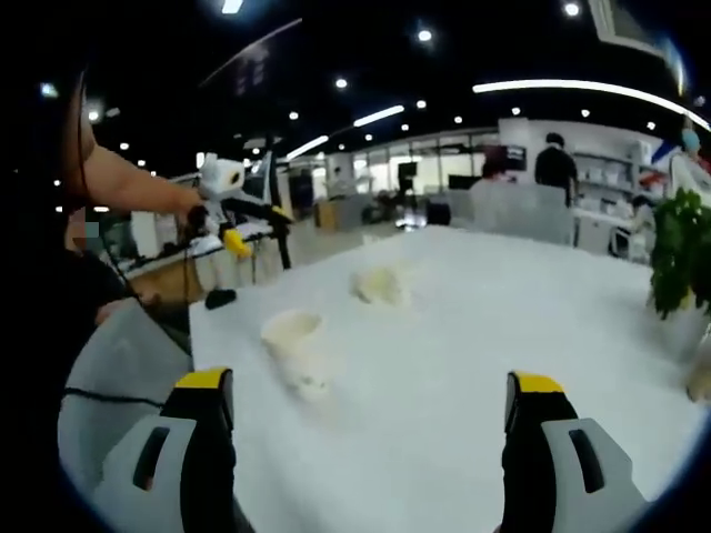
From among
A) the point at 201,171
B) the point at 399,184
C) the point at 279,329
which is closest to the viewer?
the point at 279,329

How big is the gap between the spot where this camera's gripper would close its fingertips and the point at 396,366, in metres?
0.20

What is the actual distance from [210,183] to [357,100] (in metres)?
4.42

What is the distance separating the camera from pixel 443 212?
409.9cm

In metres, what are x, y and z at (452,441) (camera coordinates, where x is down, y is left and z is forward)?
(0.176, -0.089, 0.183)

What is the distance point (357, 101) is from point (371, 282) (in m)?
4.45

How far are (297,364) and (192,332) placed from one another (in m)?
0.37

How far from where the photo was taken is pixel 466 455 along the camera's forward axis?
16.2 cm

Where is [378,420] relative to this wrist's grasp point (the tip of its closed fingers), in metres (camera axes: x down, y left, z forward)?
(0.113, -0.002, 0.098)

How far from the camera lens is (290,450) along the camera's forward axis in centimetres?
18.7

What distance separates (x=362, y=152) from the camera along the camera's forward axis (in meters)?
5.26

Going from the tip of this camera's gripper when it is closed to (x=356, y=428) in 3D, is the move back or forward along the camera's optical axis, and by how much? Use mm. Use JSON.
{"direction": "forward", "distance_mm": 89}

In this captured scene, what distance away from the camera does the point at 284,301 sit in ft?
1.77

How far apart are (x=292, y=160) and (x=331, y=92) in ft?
8.60

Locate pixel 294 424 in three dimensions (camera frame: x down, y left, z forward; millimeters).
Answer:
(180, 83, 221)

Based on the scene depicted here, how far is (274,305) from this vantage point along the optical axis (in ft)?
1.71

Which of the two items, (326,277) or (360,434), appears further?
(326,277)

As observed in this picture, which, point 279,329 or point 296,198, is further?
point 296,198

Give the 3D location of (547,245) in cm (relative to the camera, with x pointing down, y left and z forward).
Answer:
(-10.3, -75.3, 76.6)

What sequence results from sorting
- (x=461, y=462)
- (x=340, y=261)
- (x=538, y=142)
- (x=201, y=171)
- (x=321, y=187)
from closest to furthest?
(x=461, y=462), (x=201, y=171), (x=340, y=261), (x=538, y=142), (x=321, y=187)

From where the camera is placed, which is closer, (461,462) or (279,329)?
(461,462)

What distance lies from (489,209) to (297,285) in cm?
96.2

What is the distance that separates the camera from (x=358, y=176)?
542.2 cm

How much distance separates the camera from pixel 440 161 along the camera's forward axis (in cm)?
492.8

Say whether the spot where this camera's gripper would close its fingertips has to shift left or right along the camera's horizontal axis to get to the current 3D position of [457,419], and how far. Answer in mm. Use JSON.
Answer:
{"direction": "right", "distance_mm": 89}

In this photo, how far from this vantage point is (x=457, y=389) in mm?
252

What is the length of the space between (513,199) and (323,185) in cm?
526.4
